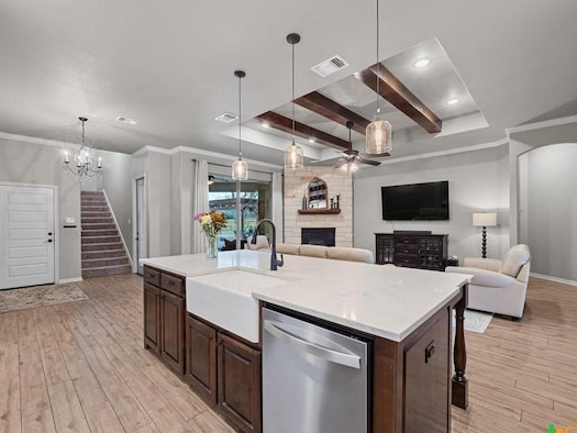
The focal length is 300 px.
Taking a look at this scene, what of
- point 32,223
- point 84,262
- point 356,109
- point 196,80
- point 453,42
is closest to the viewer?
point 453,42

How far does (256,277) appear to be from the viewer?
230 centimetres

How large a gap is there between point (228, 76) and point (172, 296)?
235 centimetres

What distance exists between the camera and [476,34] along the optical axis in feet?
8.28

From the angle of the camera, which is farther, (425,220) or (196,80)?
(425,220)

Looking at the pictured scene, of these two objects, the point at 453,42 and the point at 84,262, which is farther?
the point at 84,262

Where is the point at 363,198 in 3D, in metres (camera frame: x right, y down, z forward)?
(1.97, -0.47, 7.84)

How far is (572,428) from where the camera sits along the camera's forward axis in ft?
6.12

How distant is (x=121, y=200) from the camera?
870 centimetres

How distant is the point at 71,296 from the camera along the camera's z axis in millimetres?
5006

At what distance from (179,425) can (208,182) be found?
5.32 m

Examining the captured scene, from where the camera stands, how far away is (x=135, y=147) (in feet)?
20.9

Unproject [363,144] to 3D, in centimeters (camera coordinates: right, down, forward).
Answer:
(174, -167, 694)

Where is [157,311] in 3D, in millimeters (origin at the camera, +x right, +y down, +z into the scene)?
(-1190, 867, 2665)

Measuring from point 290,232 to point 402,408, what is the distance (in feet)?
23.2

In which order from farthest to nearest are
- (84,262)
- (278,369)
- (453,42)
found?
(84,262), (453,42), (278,369)

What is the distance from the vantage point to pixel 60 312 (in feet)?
13.6

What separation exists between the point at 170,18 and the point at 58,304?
449cm

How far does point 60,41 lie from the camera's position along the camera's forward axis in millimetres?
2595

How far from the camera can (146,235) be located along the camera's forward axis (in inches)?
254

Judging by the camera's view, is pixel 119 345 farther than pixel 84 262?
No

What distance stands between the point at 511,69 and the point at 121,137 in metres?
6.01

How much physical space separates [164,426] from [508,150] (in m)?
6.65
